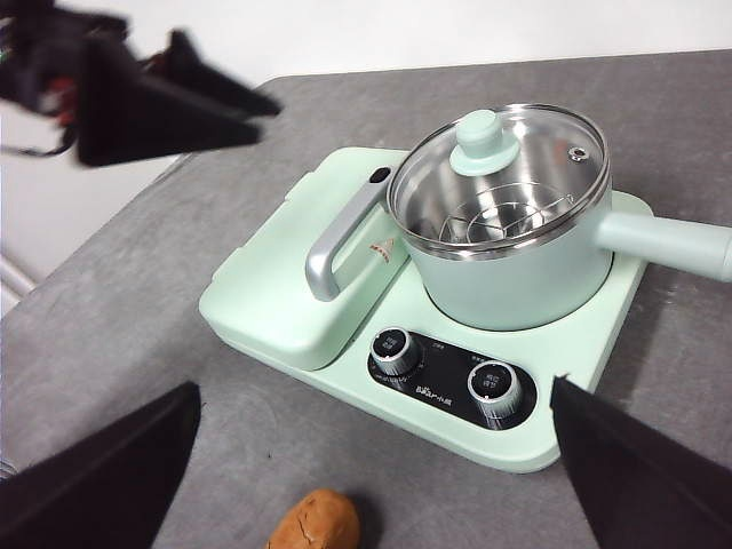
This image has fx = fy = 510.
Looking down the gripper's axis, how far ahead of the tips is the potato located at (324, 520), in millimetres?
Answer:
~162 mm
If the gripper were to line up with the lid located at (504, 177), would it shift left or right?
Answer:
right
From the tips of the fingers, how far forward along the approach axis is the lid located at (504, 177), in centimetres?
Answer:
~25.2 cm
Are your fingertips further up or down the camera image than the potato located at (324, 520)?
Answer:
up
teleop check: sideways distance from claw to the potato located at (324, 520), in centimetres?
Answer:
left: 3.5 cm
